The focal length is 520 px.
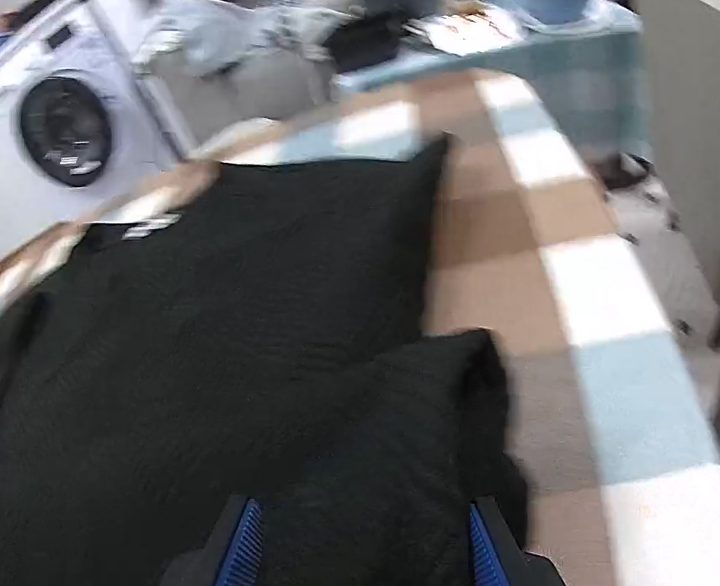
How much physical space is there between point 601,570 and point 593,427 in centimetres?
5.8

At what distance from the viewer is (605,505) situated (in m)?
0.159

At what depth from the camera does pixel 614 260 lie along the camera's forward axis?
0.245 metres

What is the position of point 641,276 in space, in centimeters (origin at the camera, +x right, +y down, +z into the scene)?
(14.0, -1.3, 23.1)

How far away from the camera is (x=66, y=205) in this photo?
2.227 m

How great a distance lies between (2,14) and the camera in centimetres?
189.9

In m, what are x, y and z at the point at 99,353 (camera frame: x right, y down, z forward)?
(-0.188, 0.038, 0.337)

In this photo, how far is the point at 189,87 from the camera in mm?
1610

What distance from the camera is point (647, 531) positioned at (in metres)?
0.146

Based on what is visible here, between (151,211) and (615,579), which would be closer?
(615,579)

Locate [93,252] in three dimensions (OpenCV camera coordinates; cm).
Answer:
(-27.5, -5.1, 48.6)

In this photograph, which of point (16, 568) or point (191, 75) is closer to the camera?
point (16, 568)

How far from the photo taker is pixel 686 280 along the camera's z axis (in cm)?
80.5

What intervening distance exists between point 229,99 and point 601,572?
1.764 m

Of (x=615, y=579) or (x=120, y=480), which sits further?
(x=120, y=480)

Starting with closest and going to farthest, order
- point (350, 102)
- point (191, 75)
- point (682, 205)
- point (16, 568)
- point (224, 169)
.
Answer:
point (16, 568) → point (224, 169) → point (350, 102) → point (682, 205) → point (191, 75)

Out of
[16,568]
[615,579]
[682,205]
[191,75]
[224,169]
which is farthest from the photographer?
[191,75]

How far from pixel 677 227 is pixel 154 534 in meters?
1.063

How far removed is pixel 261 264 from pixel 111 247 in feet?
0.762

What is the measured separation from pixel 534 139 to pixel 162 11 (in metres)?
1.667

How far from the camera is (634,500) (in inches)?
6.15

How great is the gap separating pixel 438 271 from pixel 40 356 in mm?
334

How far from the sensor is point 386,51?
96.6cm
